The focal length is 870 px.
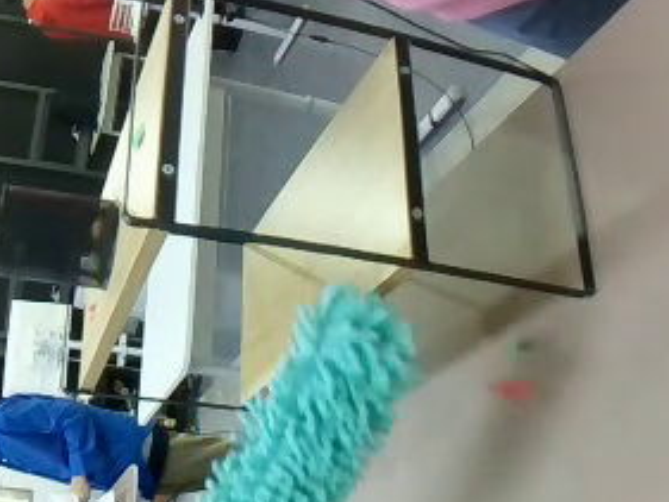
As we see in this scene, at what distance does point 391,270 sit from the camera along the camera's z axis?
0.623 metres

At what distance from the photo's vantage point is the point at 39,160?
5.851 metres

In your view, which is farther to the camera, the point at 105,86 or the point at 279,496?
the point at 105,86

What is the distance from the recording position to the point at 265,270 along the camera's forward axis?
84.5 cm

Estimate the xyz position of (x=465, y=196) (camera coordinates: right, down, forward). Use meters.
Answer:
(0.128, -0.055, 0.842)

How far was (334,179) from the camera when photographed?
740mm

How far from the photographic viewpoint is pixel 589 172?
2.210 feet

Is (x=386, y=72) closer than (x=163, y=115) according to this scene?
No

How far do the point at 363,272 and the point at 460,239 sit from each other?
0.642 feet

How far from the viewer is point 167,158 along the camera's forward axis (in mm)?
538

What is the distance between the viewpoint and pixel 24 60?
6.045 meters

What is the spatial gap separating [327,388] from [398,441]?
0.334 m

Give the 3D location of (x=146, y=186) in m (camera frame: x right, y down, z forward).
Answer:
(-0.119, -0.043, 0.545)

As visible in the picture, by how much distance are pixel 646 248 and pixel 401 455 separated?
1.269 ft

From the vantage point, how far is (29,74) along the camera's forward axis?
6.020 m

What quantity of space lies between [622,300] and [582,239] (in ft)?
0.232

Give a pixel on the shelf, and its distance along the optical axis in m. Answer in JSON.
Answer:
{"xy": [339, 177], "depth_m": 0.733}
